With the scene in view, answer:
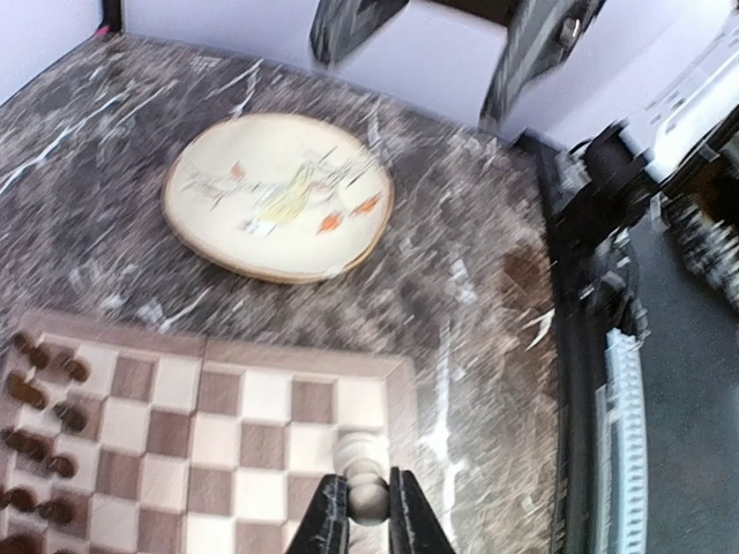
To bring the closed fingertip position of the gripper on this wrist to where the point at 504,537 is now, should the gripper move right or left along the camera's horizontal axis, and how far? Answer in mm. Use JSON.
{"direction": "right", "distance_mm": 106}

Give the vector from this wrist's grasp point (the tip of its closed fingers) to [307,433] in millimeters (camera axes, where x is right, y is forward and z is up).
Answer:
(-34, 136, -41)

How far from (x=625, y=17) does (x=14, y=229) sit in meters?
0.751

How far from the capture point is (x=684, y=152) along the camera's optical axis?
27.7 centimetres

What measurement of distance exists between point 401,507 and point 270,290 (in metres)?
0.246

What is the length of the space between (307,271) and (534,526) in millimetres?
269

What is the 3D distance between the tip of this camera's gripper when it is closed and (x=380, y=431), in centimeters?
15.6

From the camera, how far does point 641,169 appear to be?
0.982ft

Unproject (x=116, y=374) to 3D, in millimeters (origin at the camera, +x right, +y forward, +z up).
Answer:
(-153, 213, -61)

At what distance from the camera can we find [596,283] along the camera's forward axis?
40.1 centimetres

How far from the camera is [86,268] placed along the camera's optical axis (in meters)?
0.267

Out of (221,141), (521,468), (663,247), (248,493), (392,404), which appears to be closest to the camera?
(248,493)

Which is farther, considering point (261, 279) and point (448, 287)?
point (448, 287)

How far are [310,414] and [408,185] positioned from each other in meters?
0.266

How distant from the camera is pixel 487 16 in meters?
0.132

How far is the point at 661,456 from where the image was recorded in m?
0.305

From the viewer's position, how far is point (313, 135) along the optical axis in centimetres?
38.7

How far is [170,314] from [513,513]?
0.300 meters

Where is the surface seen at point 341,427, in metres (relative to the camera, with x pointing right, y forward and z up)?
(-0.011, 0.236, -0.093)

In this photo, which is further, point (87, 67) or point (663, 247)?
point (663, 247)

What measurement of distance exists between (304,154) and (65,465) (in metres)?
0.333

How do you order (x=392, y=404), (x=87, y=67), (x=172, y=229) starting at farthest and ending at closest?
(x=87, y=67), (x=172, y=229), (x=392, y=404)

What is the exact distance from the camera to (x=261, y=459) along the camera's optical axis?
21.2 cm

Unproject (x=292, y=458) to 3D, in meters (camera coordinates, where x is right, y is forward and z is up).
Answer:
(-0.040, 0.218, -0.108)

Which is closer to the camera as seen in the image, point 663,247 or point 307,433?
point 307,433

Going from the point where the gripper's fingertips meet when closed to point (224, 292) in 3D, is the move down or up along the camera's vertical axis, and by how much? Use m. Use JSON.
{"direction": "up", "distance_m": 0.043}

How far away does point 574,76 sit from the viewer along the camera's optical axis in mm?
474
